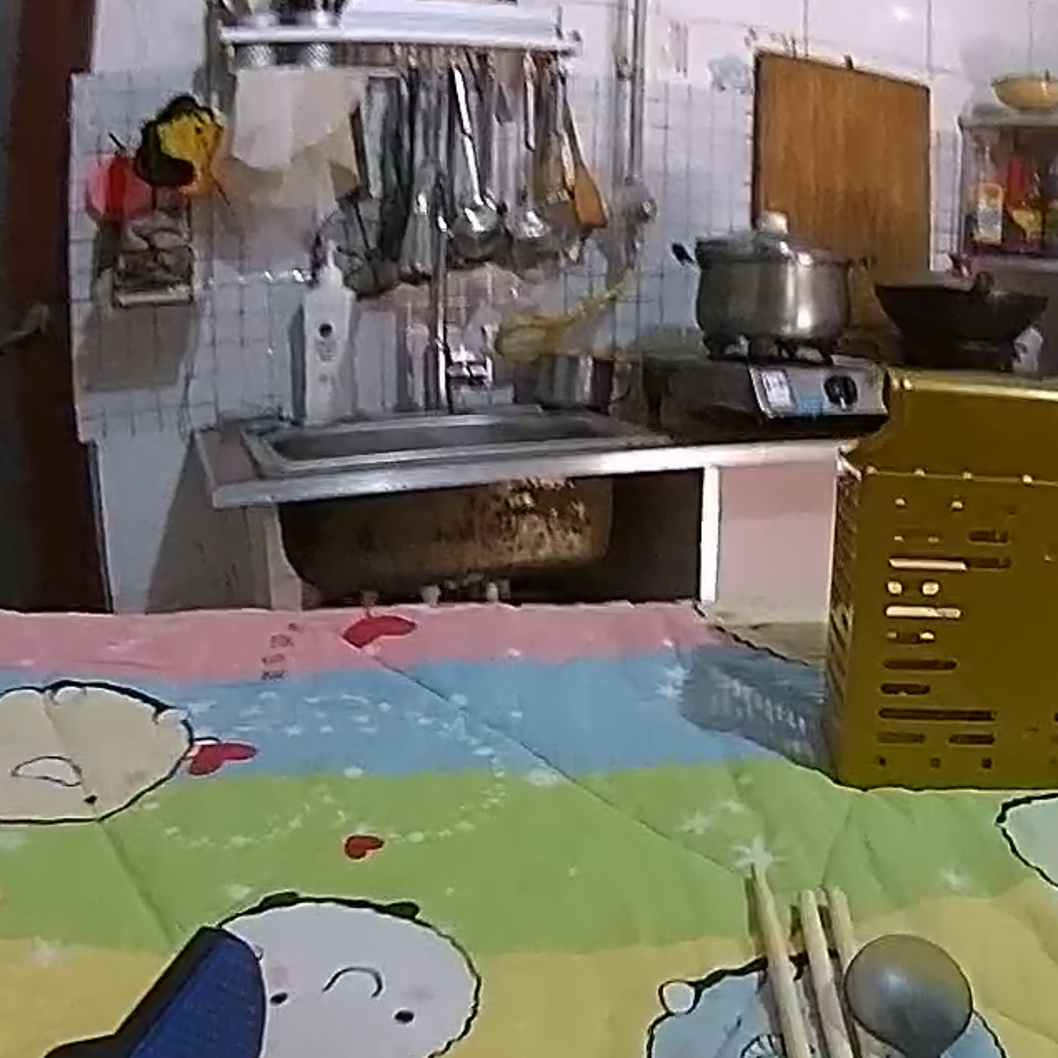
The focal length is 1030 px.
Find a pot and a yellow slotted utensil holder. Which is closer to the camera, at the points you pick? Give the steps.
Pot: at (767, 299), depth ≈ 149.3 cm
Yellow slotted utensil holder: at (1020, 615), depth ≈ 39.5 cm
Comparison: 39.5 < 149.3
Closer to the camera: yellow slotted utensil holder
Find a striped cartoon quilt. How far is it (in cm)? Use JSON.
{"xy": [50, 923], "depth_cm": 28.3}
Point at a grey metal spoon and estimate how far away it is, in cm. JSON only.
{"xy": [912, 998], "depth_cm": 26.0}
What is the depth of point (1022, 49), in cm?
203.6
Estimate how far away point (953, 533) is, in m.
0.39
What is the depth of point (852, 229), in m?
1.93
